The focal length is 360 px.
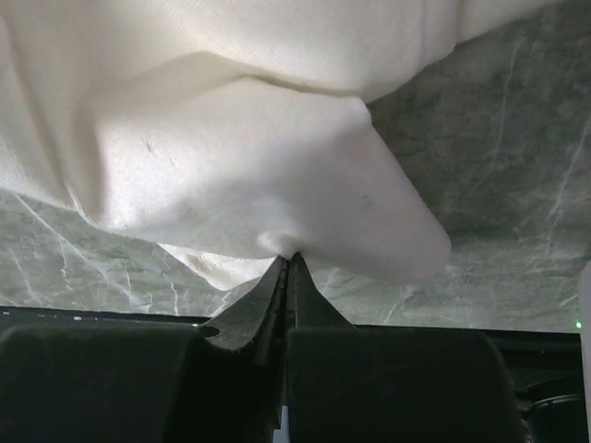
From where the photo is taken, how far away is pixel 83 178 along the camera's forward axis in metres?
0.094

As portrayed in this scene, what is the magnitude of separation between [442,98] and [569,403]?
17.6cm

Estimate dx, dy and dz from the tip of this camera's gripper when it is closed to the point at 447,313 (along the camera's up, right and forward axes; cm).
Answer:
(-2.7, 7.5, 2.5)

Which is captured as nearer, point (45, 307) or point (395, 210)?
point (395, 210)

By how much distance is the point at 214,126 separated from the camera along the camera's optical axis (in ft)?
0.280

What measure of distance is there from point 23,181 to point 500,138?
130mm

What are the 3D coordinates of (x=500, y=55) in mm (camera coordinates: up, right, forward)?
(41, 49, 90)

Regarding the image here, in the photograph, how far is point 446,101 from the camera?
0.100 m

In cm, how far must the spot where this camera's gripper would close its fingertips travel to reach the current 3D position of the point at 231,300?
5.6

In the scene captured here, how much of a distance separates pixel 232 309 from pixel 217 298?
105 mm

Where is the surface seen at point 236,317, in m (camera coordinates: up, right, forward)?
(-0.023, -0.015, 0.084)

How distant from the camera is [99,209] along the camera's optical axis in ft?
0.325

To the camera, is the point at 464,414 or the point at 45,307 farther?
the point at 45,307

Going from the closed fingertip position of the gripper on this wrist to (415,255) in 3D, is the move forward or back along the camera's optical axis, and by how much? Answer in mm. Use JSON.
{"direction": "back", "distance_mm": 24}

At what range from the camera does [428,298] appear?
6.57 inches

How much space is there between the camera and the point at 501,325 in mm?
175

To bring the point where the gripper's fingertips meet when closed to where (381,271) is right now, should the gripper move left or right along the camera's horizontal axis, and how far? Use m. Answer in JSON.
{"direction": "right", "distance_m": 0.035}

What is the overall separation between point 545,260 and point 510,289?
0.070 feet

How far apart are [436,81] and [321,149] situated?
39 mm

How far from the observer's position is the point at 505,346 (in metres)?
0.188

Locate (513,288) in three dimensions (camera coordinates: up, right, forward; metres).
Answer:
(-0.029, 0.090, 0.155)

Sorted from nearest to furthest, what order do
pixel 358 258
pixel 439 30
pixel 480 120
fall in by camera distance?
pixel 439 30
pixel 480 120
pixel 358 258

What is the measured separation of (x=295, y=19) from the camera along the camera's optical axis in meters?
0.068

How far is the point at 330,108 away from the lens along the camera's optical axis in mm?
82

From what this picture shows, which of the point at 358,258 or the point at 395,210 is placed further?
the point at 358,258

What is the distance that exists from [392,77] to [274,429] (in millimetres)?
82

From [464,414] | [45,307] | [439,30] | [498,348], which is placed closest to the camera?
[464,414]
